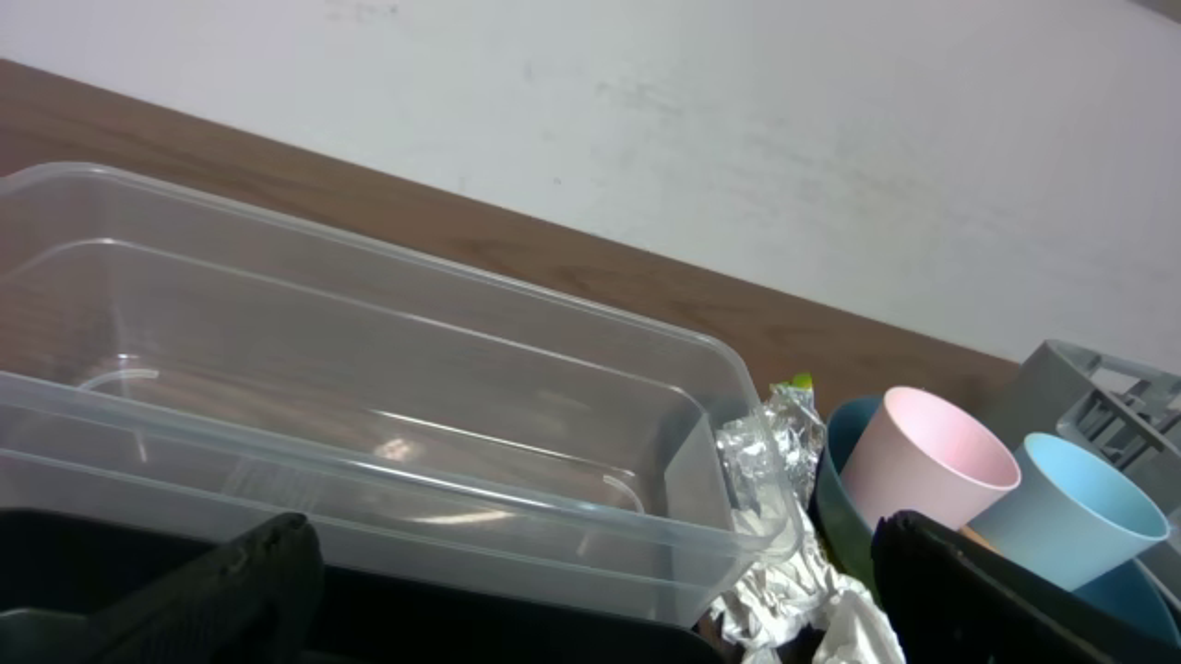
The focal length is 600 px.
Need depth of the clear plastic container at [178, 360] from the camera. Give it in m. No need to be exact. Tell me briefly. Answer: 0.30 m from the camera.
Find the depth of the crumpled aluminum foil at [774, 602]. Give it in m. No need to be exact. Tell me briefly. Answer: 0.27 m, roughly.
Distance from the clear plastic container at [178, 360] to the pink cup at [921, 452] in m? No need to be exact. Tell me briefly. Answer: My estimate is 0.37 m.
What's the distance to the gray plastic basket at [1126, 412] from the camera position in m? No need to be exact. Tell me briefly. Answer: Close to 0.41 m.
